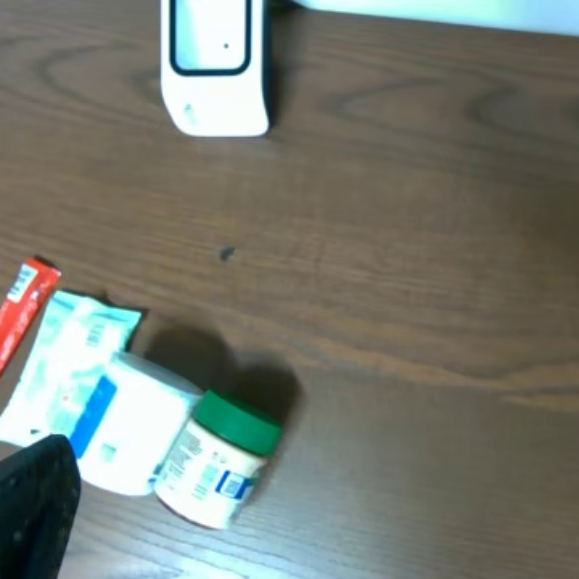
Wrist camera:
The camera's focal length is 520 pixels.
In the photo, the packet at [87, 327] is found to the left of the gripper.
Compared with the fingertips, the green lid sits off to the side by 2.8 in to the left.
Only counting the approach direction, the green lid is forward of the fingertip plane by 9.1 in.
The gripper's remaining advance to be level with the packet at [87, 327] is 12.4 in.
